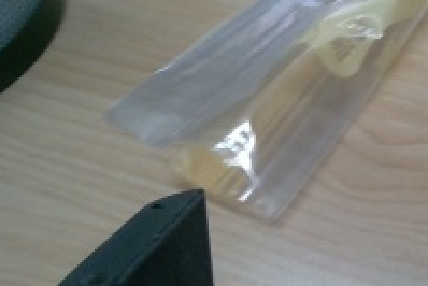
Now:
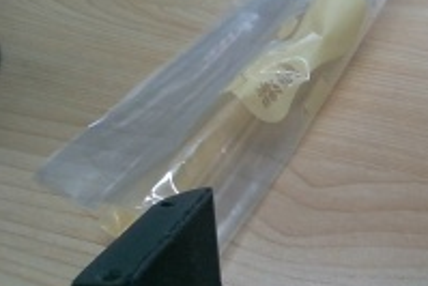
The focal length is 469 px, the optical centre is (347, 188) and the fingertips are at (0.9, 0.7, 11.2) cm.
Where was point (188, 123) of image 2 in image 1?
[257, 74]
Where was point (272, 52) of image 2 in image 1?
[343, 8]
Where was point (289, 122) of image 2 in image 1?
[357, 79]
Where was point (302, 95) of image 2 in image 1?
[373, 53]
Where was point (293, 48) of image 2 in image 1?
[366, 5]
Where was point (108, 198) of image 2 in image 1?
[177, 142]
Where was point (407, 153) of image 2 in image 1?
out of view
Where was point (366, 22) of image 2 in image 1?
out of view
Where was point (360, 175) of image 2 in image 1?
out of view
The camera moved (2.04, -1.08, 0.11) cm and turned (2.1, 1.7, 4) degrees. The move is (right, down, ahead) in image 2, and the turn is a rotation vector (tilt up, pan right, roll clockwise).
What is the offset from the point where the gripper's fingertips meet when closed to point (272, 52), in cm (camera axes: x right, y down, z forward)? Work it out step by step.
Same point in image 1: (343, 8)
Lens distortion: small
With the camera's turn undone = (343, 8) rotated by (-2.1, -1.7, -4) degrees = (317, 28)
Parallax in x = 317 - 272 = 45 px
Pixels from centre = 317 - 347 = -30 px
Depth = (focal length * move right - pixels from centre * move ahead) / parallax = (469 * 2.04 - (-30) * 0.11) / 45 = (956.76 - (-3.3)) / 45 = 960.06 / 45 = 21.3 cm
Right of the camera = (x - centre x) * depth / focal length = (272 - 347) * 21.3 / 469 = -3.4 cm
Down from the camera = (y - centre y) * depth / focal length = (52 - 188) * 21.3 / 469 = -6.2 cm
Offset = (right, down, depth) - fingertips = (-3.4, -6.2, 21.3) - (0.9, 0.7, 11.2) = (-4.3, -6.9, 10.1) cm
Is that point where the fingertips would close? no
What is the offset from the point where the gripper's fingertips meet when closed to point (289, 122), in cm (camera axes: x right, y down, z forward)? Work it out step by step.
Same point in image 1: (357, 79)
Lens distortion: small
With the camera's turn undone = (357, 79) rotated by (-2.1, -1.7, -4) degrees = (336, 97)
Parallax in x = 336 - 289 = 47 px
Pixels from centre = 336 - 347 = -11 px
Depth = (focal length * move right - pixels from centre * move ahead) / parallax = (469 * 2.04 - (-11) * 0.11) / 47 = (956.76 - (-1.21)) / 47 = 957.97 / 47 = 20.4 cm
Right of the camera = (x - centre x) * depth / focal length = (289 - 347) * 20.4 / 469 = -2.5 cm
Down from the camera = (y - centre y) * depth / focal length = (122 - 188) * 20.4 / 469 = -2.9 cm
Offset = (right, down, depth) - fingertips = (-2.5, -2.9, 20.4) - (0.9, 0.7, 11.2) = (-3.4, -3.6, 9.2) cm
Is that point where the fingertips would close? no
